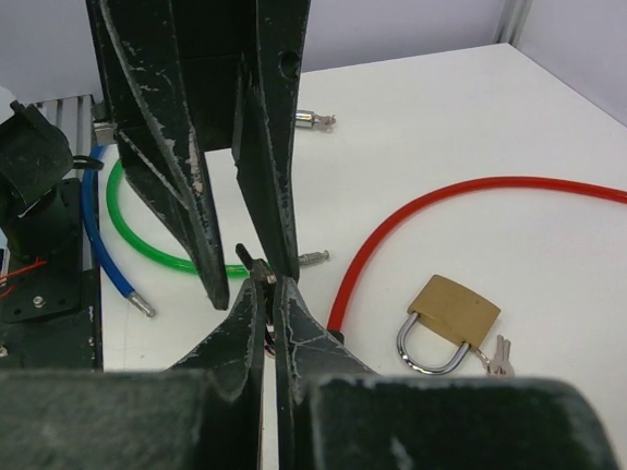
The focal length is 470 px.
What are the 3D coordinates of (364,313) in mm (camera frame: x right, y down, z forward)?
(47, 73, 444)

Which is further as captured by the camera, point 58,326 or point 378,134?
point 378,134

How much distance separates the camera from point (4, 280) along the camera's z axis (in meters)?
0.435

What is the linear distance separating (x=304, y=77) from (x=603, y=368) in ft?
1.809

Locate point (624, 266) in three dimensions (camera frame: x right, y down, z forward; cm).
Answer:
(31.2, 3.2, 49.9)

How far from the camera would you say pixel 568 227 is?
1.751 feet

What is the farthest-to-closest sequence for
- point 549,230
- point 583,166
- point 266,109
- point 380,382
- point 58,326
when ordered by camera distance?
point 583,166
point 549,230
point 58,326
point 266,109
point 380,382

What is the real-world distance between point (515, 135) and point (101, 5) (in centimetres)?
62.4

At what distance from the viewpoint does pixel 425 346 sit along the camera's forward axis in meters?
0.422

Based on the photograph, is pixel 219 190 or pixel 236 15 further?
pixel 219 190

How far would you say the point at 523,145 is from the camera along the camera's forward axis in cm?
63.9

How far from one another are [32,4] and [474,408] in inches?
29.42

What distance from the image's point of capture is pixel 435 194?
558 millimetres

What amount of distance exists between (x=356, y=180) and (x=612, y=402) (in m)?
0.330

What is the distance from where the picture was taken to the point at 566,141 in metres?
0.648

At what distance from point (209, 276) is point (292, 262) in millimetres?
31

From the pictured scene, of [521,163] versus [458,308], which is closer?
[458,308]

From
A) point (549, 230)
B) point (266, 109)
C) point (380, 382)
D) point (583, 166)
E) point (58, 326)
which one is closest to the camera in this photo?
point (380, 382)

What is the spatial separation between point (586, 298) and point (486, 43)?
1.930 ft

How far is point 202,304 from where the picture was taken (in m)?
0.441

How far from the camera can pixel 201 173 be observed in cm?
15.5

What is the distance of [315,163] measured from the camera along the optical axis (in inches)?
23.48

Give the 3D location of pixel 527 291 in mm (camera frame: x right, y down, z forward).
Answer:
(205, 55, 471)
